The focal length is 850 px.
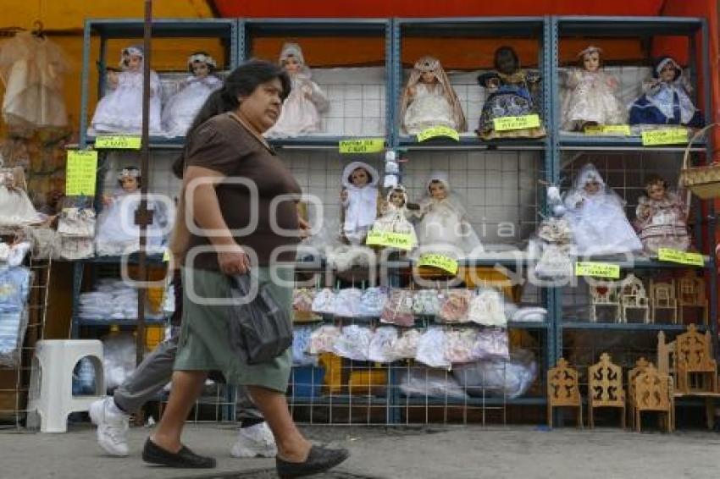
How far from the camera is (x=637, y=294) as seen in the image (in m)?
5.30

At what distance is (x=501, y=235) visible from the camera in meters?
5.65

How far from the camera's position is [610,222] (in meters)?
5.39

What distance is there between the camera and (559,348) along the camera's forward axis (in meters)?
5.15

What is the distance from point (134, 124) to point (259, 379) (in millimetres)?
2923

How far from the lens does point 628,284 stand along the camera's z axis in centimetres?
531

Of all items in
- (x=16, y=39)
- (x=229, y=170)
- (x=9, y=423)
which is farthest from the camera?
(x=16, y=39)

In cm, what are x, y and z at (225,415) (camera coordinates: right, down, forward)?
(-82, 107, 519)

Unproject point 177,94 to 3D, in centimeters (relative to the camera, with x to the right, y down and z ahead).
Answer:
(-122, -97, 573)

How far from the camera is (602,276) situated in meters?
5.15

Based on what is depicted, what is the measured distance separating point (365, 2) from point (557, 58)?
1679 mm

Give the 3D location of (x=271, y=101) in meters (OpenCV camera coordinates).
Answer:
(-0.35, -0.54, 3.37)

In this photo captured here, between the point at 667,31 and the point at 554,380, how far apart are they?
2.44 metres

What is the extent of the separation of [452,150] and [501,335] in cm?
126

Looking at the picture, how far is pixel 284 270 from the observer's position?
3305mm

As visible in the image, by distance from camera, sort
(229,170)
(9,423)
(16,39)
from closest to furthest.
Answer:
(229,170) < (9,423) < (16,39)

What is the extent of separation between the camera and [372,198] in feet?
18.0

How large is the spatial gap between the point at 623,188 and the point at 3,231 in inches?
157

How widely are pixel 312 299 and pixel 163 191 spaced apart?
1.32 m

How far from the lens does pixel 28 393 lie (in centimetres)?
507

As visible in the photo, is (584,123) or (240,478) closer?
(240,478)

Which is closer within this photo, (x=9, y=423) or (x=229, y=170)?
(x=229, y=170)
